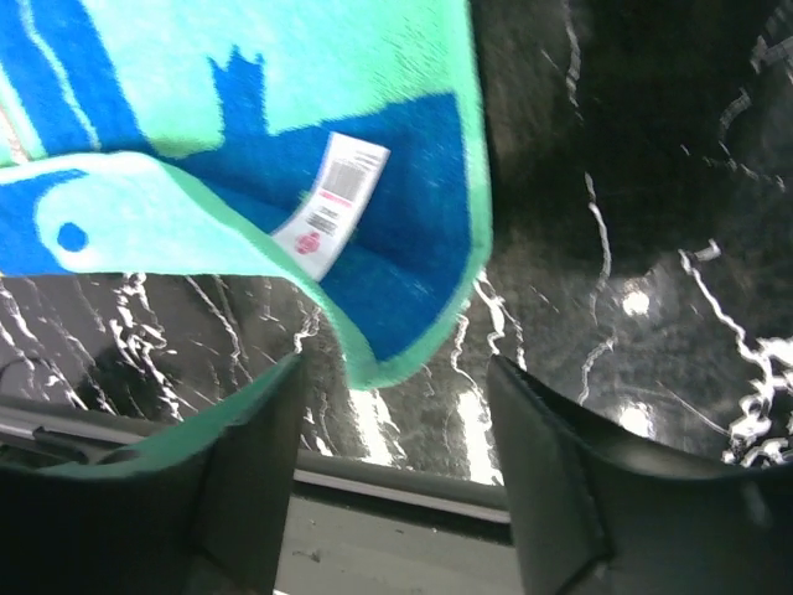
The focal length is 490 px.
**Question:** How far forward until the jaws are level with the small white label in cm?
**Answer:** approximately 7.2 centimetres

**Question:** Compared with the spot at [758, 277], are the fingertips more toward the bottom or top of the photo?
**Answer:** bottom

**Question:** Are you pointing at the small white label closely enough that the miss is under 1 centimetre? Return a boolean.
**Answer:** false

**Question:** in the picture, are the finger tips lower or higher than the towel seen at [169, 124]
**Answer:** lower

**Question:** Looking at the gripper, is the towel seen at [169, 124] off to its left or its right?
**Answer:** left

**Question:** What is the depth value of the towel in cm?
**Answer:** approximately 20.6 centimetres

